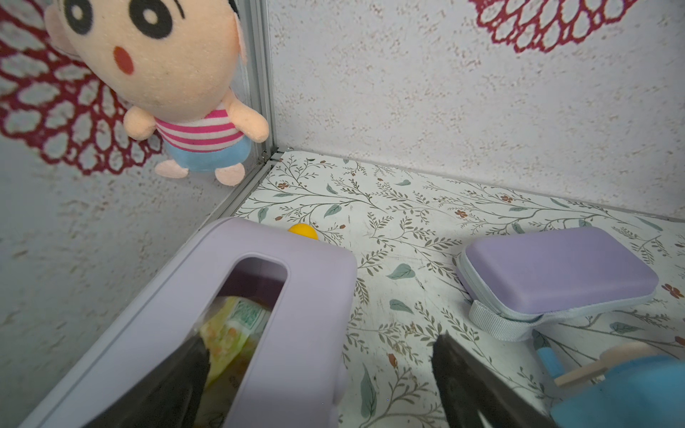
The purple case near (553, 275) sideways from the fingers: how far? [mm]
Answer:
right by 192
